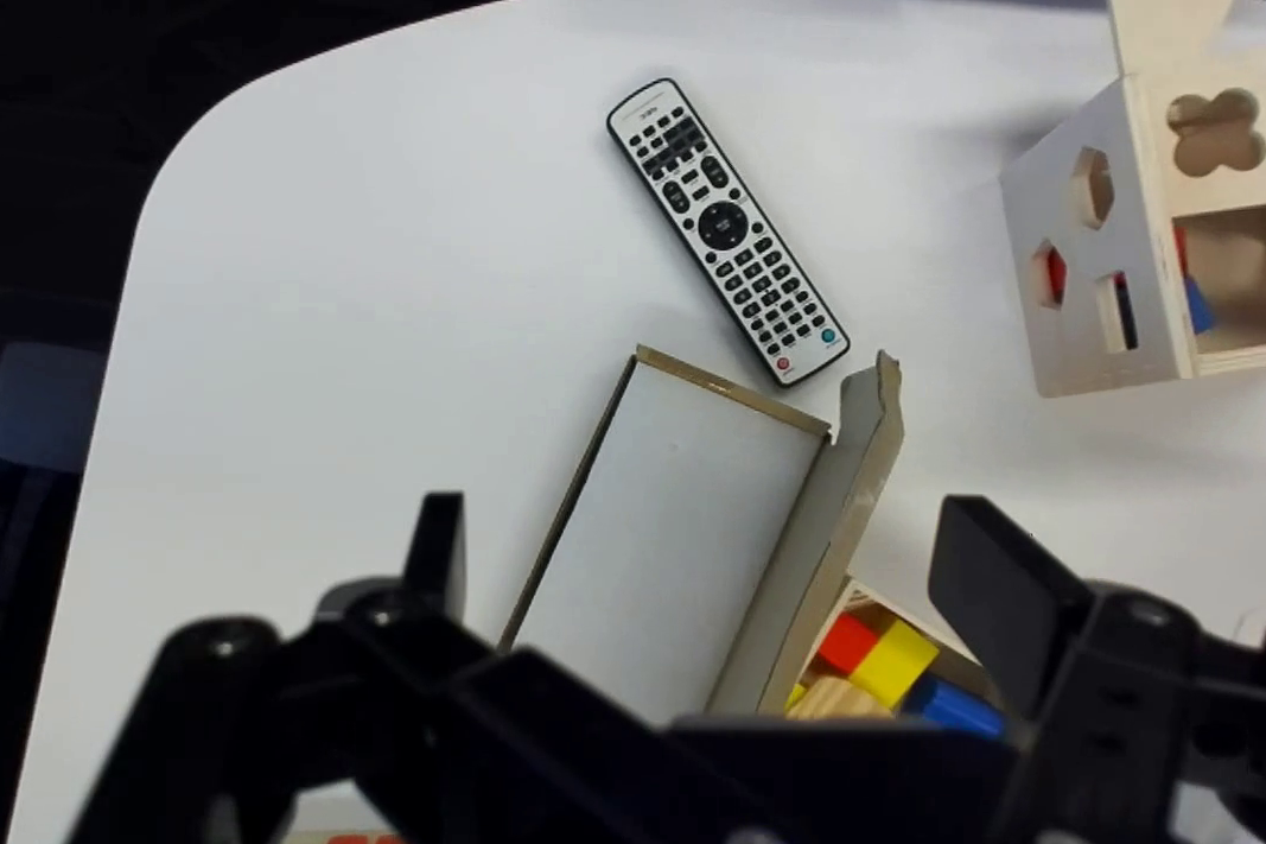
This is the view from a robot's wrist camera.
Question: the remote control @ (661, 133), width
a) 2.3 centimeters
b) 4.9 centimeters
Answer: b

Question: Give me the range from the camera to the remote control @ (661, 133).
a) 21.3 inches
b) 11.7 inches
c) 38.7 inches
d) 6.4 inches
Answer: a

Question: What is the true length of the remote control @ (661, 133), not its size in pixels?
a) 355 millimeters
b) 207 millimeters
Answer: b

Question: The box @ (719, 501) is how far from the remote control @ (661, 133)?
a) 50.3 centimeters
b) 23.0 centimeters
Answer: b

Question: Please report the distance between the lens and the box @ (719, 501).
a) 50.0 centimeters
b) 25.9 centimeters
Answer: a

